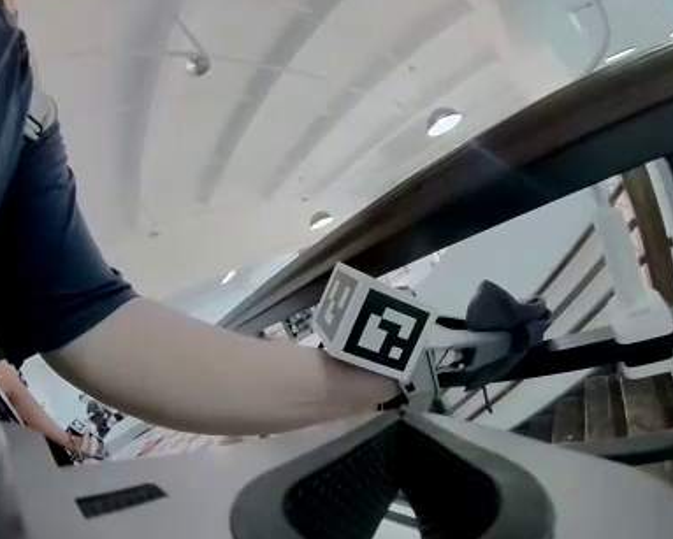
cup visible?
no
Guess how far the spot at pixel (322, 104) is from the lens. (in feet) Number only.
13.2
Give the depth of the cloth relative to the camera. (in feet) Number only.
0.8
